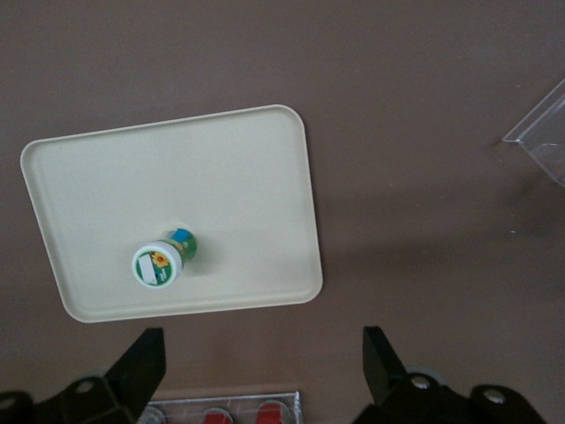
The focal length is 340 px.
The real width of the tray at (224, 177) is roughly 11 inches.
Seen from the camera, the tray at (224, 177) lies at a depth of 18 inches.
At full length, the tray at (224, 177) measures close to 15 inches.
